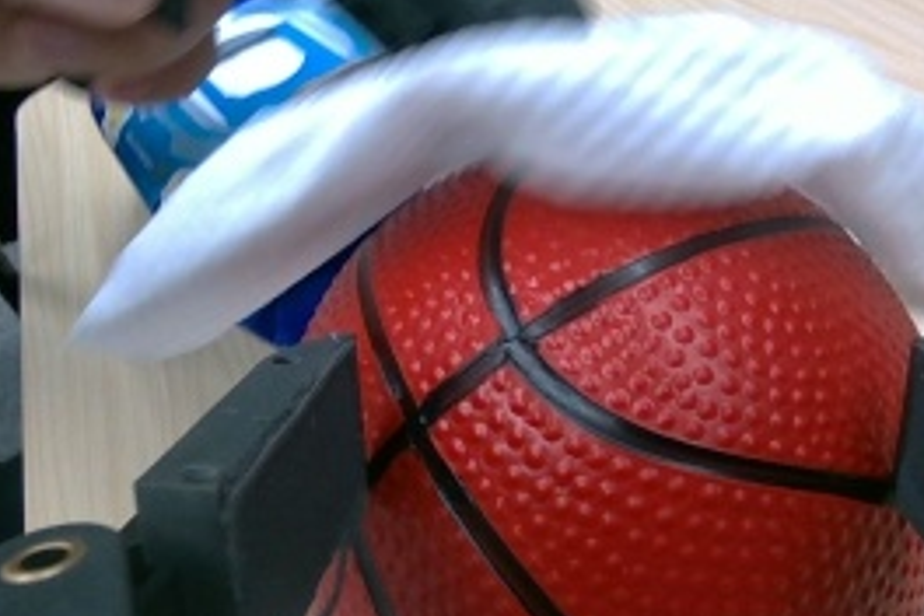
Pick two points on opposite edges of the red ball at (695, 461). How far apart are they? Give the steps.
Real size ≈ 6.3 cm
Edges: (372, 461), (890, 461)
Size in the image = 890 − 372 = 518 px
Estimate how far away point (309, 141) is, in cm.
11.6
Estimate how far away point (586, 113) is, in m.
0.11
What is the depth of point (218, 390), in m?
0.27
